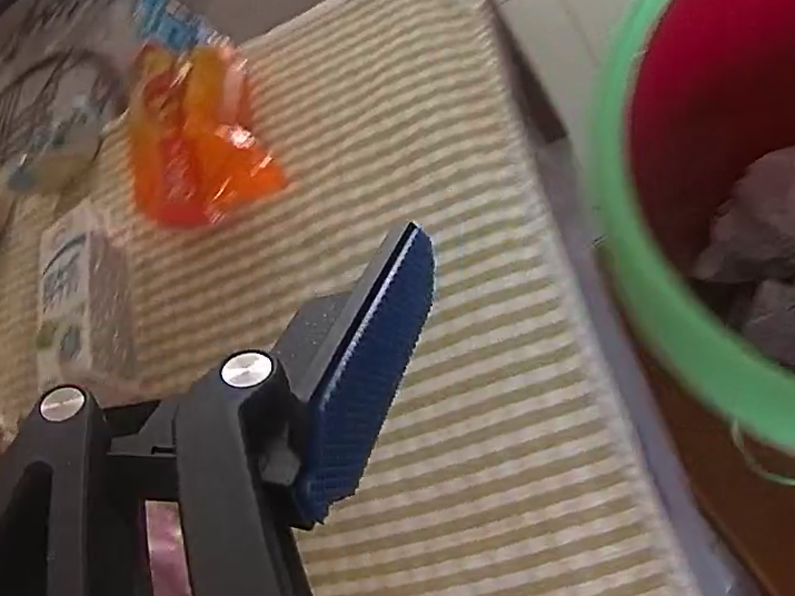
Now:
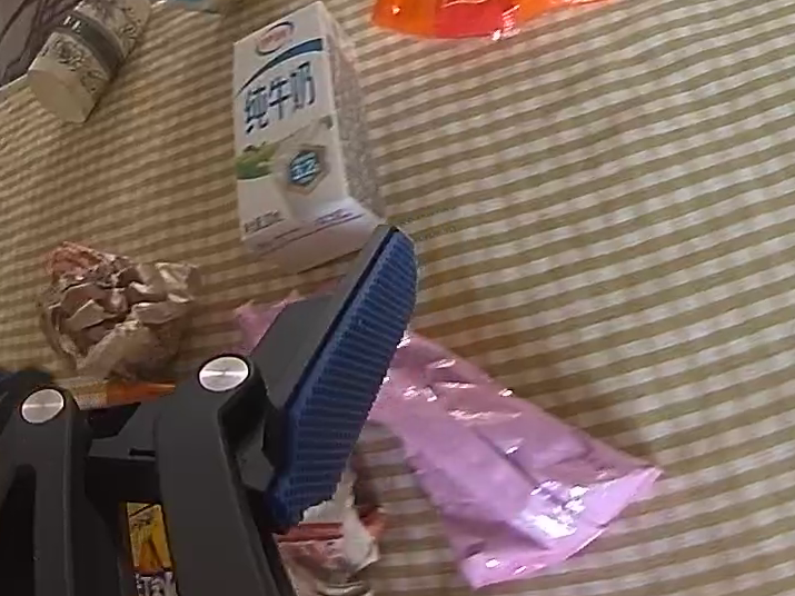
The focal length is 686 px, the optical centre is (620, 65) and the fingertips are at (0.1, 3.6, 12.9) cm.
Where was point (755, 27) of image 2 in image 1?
[392, 211]
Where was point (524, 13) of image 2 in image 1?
[226, 203]
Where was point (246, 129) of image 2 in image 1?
[43, 308]
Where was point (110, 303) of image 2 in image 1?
out of view
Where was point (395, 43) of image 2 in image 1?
[150, 230]
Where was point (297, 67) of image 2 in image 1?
[71, 258]
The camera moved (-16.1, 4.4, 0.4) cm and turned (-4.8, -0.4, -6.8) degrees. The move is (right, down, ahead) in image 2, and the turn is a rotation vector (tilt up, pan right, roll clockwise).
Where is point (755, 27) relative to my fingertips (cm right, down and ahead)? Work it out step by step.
Match in image 1: (392, 211)
Lens distortion: small
Corrected for the turn = (392, 211) rotated by (4.8, 0.4, 6.8) degrees = (388, 125)
Shift in x = 388 - 755 = -367 px
Pixels from centre = 388 - 620 = -232 px
Depth = (focal length × move right - pixels from centre × move ahead) / shift = (686 × (-16.1) - (-232) × 0.4) / (-367) = (-11044.6 - (-92.8)) / (-367) = -10951.8 / (-367) = 29.8 cm
Right of the camera = (x - centre x) × depth / focal length = (755 - 620) × 29.8 / 686 = 5.9 cm
Down from the camera = (y - centre y) × depth / focal length = (27 - 65) × 29.8 / 686 = -1.7 cm
Offset = (right, down, depth) - fingertips = (5.9, -1.7, 29.8) - (0.1, 3.6, 12.9) = (5.8, -5.3, 16.9) cm
Between the fingers? no
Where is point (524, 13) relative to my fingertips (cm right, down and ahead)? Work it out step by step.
Match in image 1: (226, 203)
Lens distortion: too large to triangulate
Depth ≈ 29.3 cm
Right of the camera = (x - centre x) × depth / focal length = (524 - 620) × 29.3 / 686 = -4.1 cm
Down from the camera = (y - centre y) × depth / focal length = (13 - 65) × 29.3 / 686 = -2.2 cm
Offset = (right, down, depth) - fingertips = (-4.1, -2.2, 29.3) - (0.1, 3.6, 12.9) = (-4.2, -5.8, 16.4) cm
Between the fingers? no
